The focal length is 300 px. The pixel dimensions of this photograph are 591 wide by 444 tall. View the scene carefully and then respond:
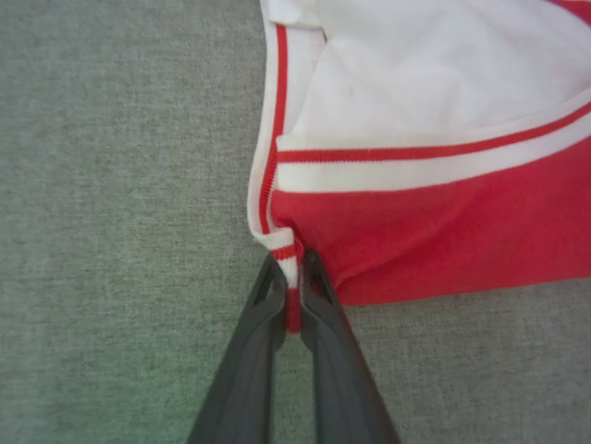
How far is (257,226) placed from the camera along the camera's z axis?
0.098 metres

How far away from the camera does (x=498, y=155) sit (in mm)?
104

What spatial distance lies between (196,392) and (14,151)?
4.00 inches

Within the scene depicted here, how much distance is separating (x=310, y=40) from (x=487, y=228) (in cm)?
9.1

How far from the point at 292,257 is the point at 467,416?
0.268ft

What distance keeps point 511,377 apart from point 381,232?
0.229 feet

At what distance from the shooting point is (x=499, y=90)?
0.343 feet

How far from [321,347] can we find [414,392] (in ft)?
0.181

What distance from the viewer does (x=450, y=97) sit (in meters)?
0.103

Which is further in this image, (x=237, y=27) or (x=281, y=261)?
(x=237, y=27)

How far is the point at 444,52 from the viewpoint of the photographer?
0.105 meters

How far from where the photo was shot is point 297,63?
107 millimetres

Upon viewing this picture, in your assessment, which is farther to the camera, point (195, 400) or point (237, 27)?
point (237, 27)

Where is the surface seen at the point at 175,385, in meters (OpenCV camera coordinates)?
(-0.036, 0.050, 0.093)

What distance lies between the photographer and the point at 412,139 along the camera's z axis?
0.100 m

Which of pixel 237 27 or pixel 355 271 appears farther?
pixel 237 27

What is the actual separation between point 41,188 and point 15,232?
1.6 cm

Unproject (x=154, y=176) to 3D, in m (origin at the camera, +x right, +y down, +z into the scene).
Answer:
(-0.048, -0.015, 0.102)

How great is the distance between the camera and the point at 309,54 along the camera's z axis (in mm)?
107

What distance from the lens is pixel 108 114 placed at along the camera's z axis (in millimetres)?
106

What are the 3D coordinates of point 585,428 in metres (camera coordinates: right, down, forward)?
(0.105, 0.075, 0.103)
